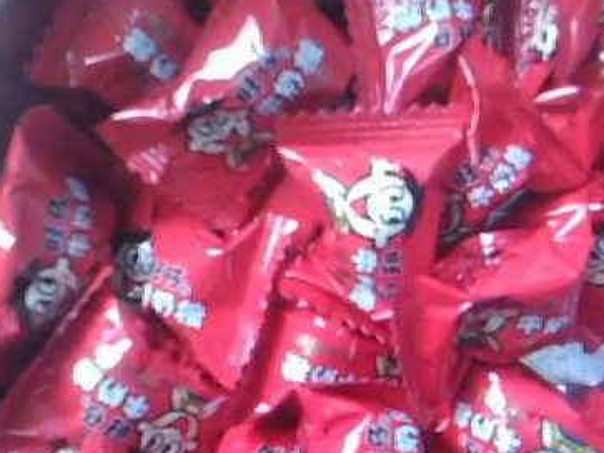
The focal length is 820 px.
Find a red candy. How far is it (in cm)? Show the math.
Location: (54, 214)
Opposite edges: (9, 380), (77, 130)
Apparent size = sqrt((77 - 9)^2 + (380 - 130)^2) = 259 px
Physical size: about 4.2 cm
Distance = focal length * physical size / apparent size = 820 * 4.2 / 259 = 13.3 cm
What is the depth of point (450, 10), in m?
0.14
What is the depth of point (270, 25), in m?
0.12
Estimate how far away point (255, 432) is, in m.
0.14
